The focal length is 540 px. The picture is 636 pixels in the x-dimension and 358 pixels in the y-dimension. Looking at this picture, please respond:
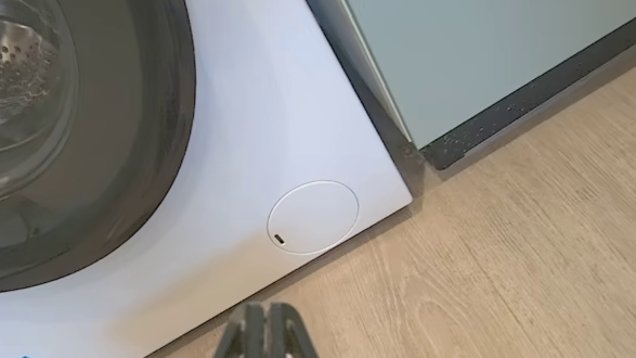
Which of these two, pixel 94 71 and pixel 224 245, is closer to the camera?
pixel 94 71

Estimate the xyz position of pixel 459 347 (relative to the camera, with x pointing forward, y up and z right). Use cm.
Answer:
(55.9, -17.5, 14.6)

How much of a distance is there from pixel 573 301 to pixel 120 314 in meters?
0.518

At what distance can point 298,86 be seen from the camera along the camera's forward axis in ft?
1.775

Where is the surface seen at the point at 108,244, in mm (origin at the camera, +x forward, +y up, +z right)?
(538, -68, -220)

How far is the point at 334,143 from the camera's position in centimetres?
59.4

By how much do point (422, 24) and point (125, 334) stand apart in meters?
0.525

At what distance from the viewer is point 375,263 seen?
68.3 centimetres

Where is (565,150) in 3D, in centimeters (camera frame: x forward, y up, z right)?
(66.5, 3.2, 28.7)

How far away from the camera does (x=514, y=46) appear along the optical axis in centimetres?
60.3

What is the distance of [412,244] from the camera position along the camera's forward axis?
0.676 meters

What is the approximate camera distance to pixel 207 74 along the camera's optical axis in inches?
19.74

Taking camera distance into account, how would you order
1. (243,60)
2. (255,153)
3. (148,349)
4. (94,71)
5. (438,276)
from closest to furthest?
(94,71) < (243,60) < (255,153) < (438,276) < (148,349)

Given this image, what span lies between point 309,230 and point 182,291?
0.590ft

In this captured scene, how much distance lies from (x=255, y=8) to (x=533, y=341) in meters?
0.408

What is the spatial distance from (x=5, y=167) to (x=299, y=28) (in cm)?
31.9

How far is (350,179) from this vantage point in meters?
0.631

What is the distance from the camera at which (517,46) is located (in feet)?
1.985

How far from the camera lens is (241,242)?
0.637 m

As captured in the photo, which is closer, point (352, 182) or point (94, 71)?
point (94, 71)

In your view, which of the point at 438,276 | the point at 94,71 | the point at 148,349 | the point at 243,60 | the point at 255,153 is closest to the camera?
the point at 94,71

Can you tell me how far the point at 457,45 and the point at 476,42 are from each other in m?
0.021

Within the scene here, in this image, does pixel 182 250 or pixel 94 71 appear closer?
pixel 94 71
